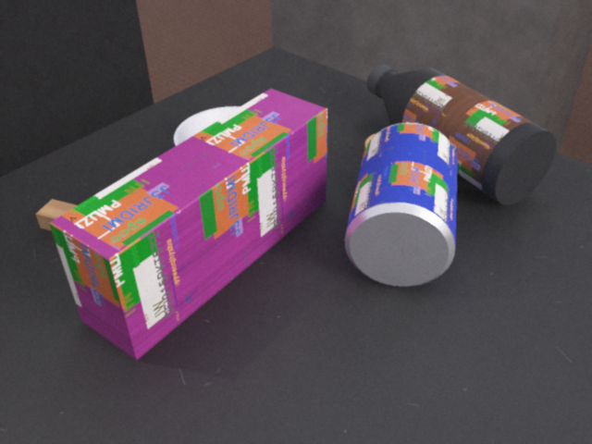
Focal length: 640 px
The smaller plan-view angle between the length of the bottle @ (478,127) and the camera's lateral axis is 57 degrees.
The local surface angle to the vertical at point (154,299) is 0 degrees.
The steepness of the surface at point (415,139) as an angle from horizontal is 4 degrees.
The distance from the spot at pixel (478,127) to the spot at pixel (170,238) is 26 centimetres.
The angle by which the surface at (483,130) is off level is 39 degrees.
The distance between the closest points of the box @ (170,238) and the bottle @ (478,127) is 10 centimetres.
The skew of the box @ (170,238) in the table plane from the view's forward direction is 38 degrees.
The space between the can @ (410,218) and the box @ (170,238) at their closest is 3 centimetres.
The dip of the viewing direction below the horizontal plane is 39 degrees.
